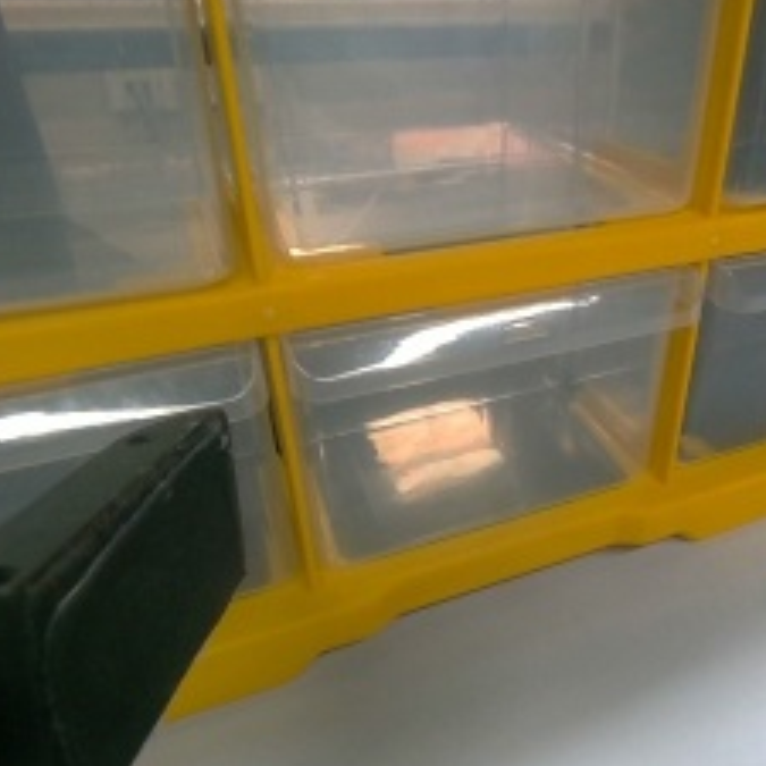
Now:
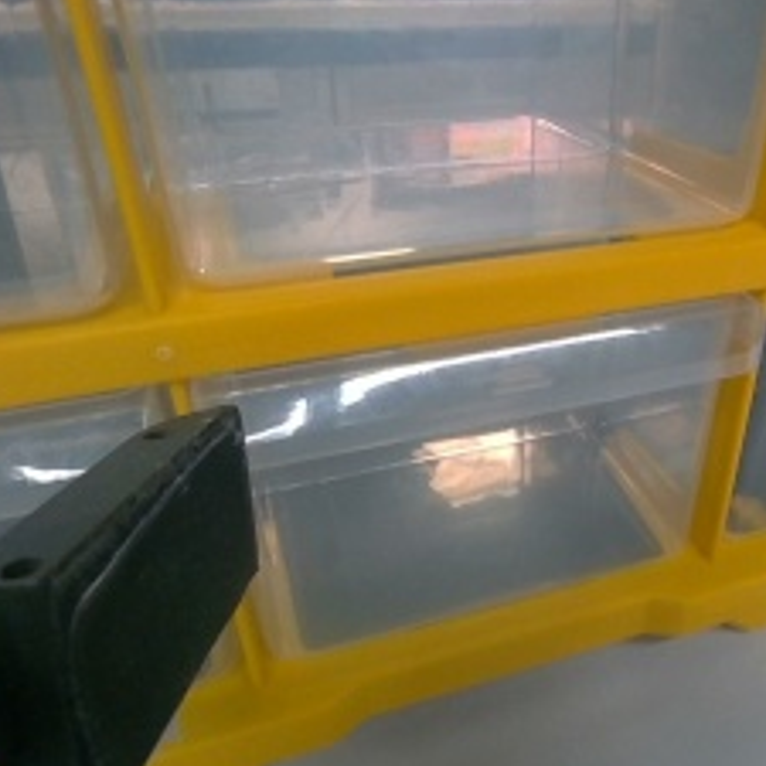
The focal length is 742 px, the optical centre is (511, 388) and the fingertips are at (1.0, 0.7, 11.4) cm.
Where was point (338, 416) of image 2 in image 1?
[390, 361]
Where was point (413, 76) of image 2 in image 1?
[408, 82]
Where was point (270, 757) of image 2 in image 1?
[324, 645]
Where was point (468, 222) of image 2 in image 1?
[472, 212]
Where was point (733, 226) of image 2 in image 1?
[676, 213]
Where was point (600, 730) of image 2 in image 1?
[584, 617]
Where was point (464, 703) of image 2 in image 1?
[472, 604]
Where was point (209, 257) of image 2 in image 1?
[296, 239]
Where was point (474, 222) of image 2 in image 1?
[477, 212]
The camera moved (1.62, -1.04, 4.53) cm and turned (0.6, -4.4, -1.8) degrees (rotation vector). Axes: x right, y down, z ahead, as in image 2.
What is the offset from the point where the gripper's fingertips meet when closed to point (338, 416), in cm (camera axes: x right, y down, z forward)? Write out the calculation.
In image 1: (390, 361)
Lens distortion: small
With the camera's turn undone = (390, 361) rotated by (-0.6, 4.4, 1.8) degrees = (449, 366)
Shift in x = 449 - 338 = 111 px
Pixels from centre = 449 - 511 = -62 px
Depth = (focal length · move right - pixels from centre · move ahead) / shift = (742 · 1.62 - (-62) · 4.53) / 111 = (1202.04 - (-280.86)) / 111 = 1482.9 / 111 = 13.4 cm
Right of the camera = (x - centre x) · depth / focal length = (338 - 511) · 13.4 / 742 = -3.1 cm
Down from the camera = (y - centre y) · depth / focal length = (416 - 388) · 13.4 / 742 = 0.5 cm
Offset = (right, down, depth) - fingertips = (-3.1, 0.5, 13.4) - (1.0, 0.7, 11.4) = (-4.1, -0.2, 2.0) cm
Is that point where the fingertips would close? no
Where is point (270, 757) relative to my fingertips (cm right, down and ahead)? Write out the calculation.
In image 1: (324, 645)
Lens distortion: small
With the camera's turn undone = (324, 645) rotated by (-0.6, 4.4, 1.8) degrees = (375, 644)
Shift in y = 644 - 757 = -113 px
Pixels from centre = 644 - 388 = 256 px
Depth = (focal length · move down - pixels from centre · move ahead) / shift = (742 · (-1.04) - 256 · 4.53) / (-113) = (-771.68 - 1159.68) / (-113) = -1931.36 / (-113) = 17.1 cm
Right of the camera = (x - centre x) · depth / focal length = (270 - 511) · 17.1 / 742 = -5.6 cm
Down from the camera = (y - centre y) · depth / focal length = (757 - 388) · 17.1 / 742 = 8.5 cm
Offset = (right, down, depth) - fingertips = (-5.6, 8.5, 17.1) - (1.0, 0.7, 11.4) = (-6.6, 7.8, 5.7) cm
Is that point where the fingertips would close? no
